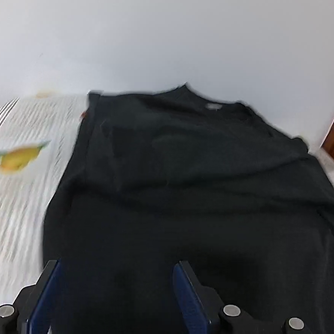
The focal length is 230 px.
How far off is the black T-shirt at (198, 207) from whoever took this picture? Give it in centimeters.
I'd estimate 27.4 centimeters.
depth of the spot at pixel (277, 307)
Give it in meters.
0.199 meters, roughly.
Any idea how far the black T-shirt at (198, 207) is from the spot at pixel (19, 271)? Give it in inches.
Around 8.1 inches.
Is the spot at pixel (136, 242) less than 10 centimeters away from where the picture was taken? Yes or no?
no
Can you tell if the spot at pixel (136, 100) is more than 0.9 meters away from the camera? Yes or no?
no
